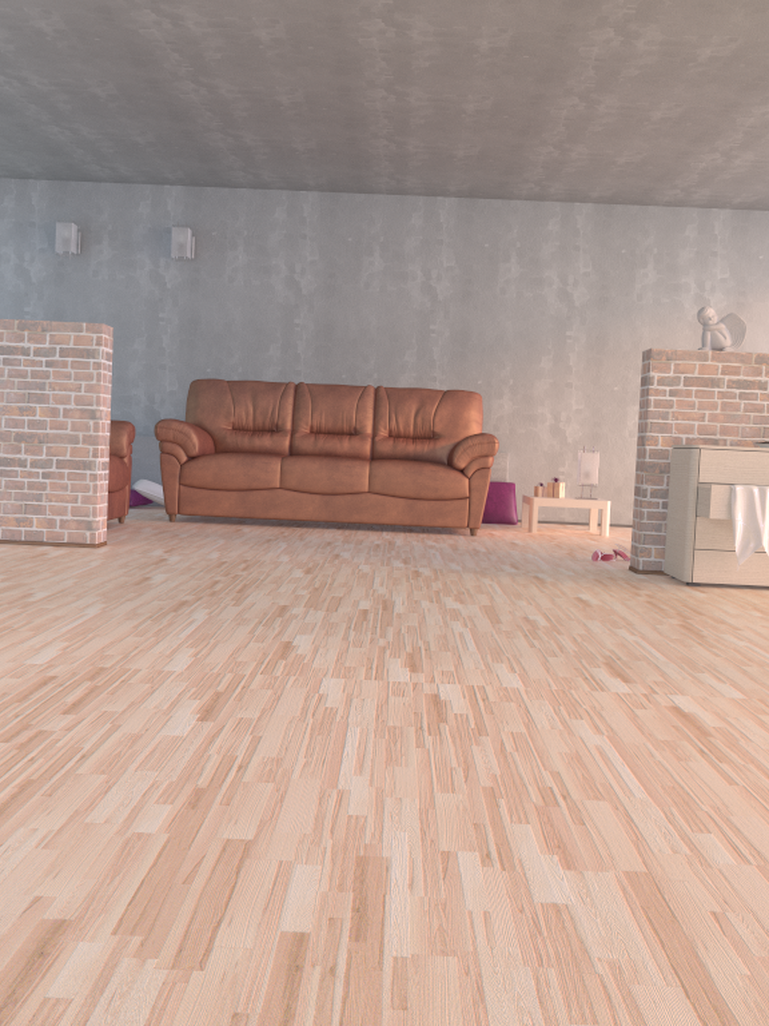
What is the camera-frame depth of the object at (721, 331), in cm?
559.2
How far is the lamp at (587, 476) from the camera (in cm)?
829.8
